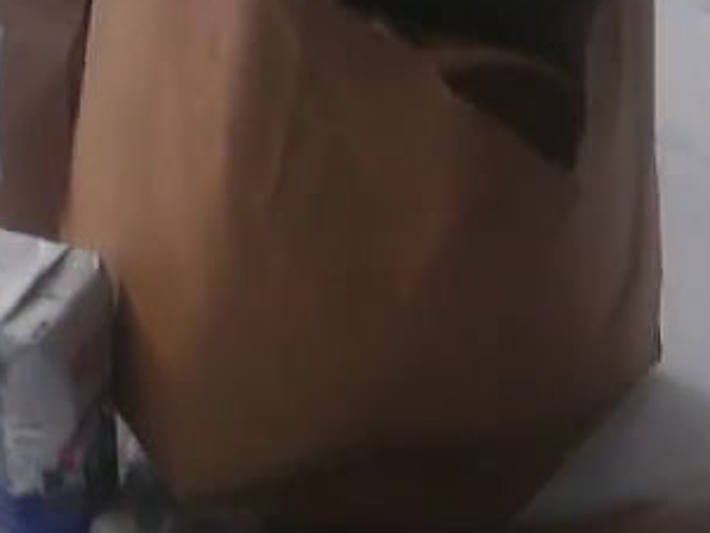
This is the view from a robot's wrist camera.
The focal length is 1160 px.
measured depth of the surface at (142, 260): 33.4 cm
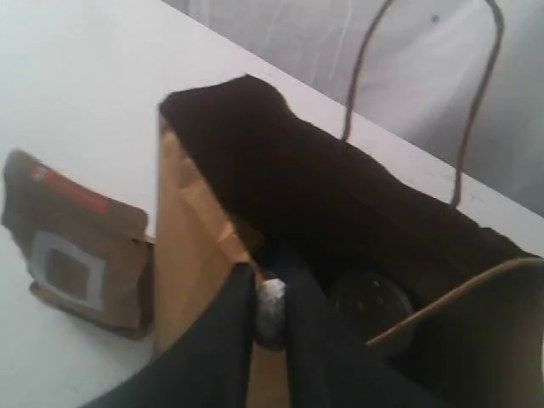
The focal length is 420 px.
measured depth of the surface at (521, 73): 60.2 cm
